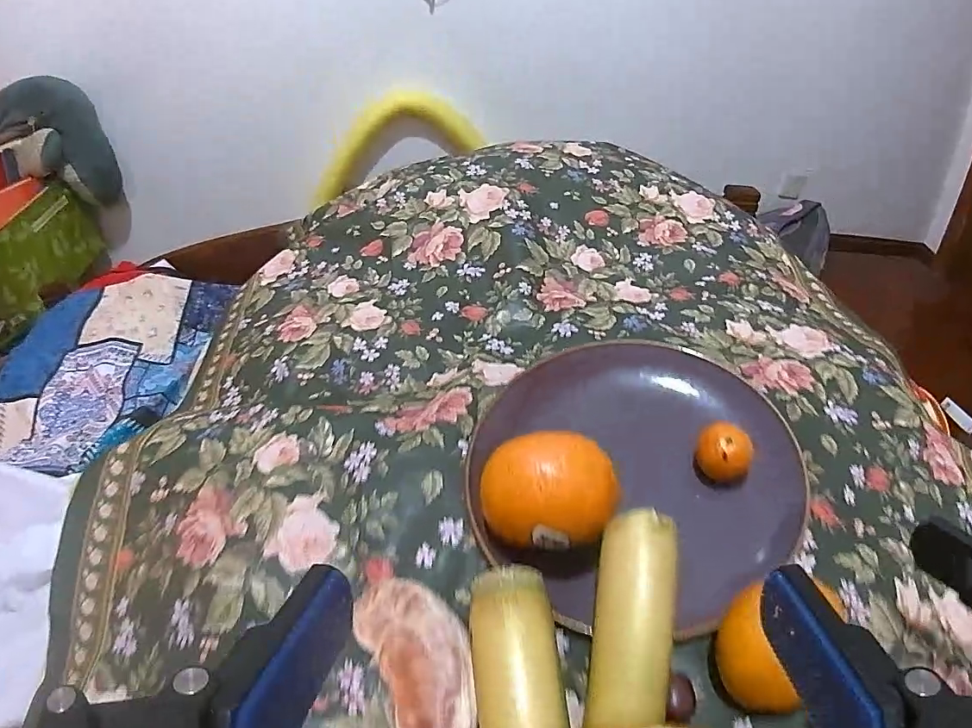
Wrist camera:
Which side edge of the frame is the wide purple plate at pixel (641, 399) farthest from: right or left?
left
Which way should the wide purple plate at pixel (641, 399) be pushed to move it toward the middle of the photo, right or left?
left
